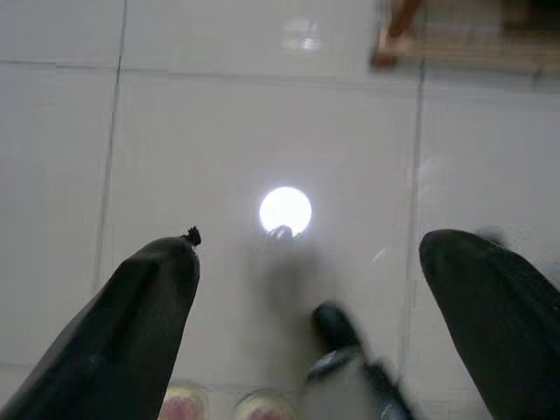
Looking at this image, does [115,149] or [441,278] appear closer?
[441,278]

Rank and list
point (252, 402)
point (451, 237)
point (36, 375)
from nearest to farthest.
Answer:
1. point (36, 375)
2. point (451, 237)
3. point (252, 402)

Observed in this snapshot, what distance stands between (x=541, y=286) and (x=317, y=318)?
0.55 m

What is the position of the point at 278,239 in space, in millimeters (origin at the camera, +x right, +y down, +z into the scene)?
(-8, 55, 656)

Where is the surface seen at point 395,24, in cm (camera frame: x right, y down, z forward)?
(18.8, -30.7, 59.0)

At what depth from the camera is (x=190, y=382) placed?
2.076ft

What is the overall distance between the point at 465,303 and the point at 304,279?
581 mm

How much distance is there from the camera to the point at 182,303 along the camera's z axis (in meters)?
0.09

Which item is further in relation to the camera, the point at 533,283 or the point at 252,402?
the point at 252,402

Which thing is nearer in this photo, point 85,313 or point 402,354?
point 85,313

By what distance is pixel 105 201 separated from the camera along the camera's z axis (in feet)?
2.21

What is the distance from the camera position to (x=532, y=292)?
65 millimetres

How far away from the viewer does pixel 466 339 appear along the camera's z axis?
0.08 metres

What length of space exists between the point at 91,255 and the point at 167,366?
0.68 meters

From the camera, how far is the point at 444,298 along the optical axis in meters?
0.09

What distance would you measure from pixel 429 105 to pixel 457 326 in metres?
0.67

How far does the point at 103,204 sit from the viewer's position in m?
0.67

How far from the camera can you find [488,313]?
73 mm

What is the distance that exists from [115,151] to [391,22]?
554 mm

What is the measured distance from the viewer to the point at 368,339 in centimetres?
64.5

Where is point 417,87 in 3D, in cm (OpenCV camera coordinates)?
(25.3, -22.9, 66.4)

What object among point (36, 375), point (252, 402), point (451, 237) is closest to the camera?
point (36, 375)

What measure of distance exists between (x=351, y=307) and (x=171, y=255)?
0.61m
